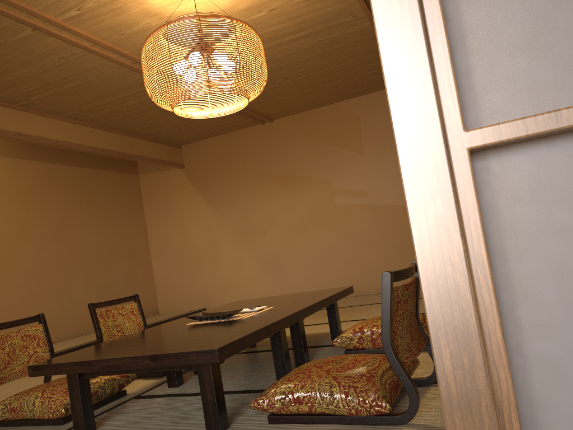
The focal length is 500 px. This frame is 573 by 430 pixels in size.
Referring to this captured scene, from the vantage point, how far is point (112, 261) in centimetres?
678

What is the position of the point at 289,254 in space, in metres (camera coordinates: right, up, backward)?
(0.03, -0.40, -6.70)

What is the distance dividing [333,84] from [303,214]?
5.79ft

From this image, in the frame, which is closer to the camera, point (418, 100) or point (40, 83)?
point (418, 100)

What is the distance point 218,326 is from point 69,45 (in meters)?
2.60

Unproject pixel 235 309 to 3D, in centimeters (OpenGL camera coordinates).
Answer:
(-34, -57, -334)

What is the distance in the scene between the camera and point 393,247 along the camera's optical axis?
6.16 meters

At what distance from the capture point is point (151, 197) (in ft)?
24.8

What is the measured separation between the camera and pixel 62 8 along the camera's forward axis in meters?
3.28

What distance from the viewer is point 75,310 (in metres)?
6.07

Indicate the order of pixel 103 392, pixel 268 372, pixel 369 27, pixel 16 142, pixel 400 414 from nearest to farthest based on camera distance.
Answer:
pixel 400 414 < pixel 103 392 < pixel 268 372 < pixel 369 27 < pixel 16 142

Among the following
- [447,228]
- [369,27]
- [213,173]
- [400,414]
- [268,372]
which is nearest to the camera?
[447,228]

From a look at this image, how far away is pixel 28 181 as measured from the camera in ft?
18.9

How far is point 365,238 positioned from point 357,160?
997mm

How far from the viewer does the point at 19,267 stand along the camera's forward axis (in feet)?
17.9

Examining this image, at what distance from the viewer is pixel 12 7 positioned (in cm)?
317

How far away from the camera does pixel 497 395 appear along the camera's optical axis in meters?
0.25

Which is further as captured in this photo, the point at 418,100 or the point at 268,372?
the point at 268,372

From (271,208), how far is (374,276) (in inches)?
65.6

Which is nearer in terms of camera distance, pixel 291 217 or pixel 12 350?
pixel 12 350

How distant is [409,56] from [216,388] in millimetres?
1931

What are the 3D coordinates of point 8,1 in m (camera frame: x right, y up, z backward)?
(-1.72, 1.38, -3.06)

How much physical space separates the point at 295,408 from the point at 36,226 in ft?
16.0
